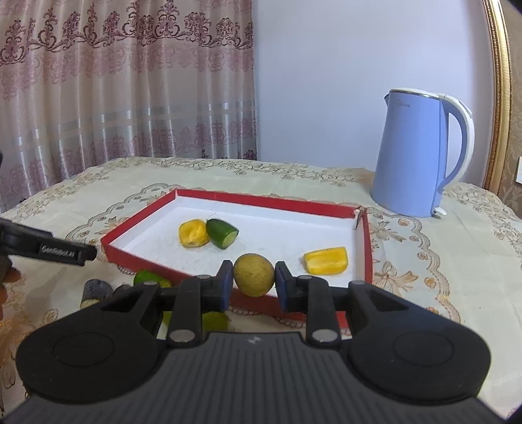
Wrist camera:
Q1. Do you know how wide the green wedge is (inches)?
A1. Roughly 1.7 inches

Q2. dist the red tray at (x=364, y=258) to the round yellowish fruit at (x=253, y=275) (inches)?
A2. Roughly 7.0 inches

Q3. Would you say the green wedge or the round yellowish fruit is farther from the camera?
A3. The green wedge

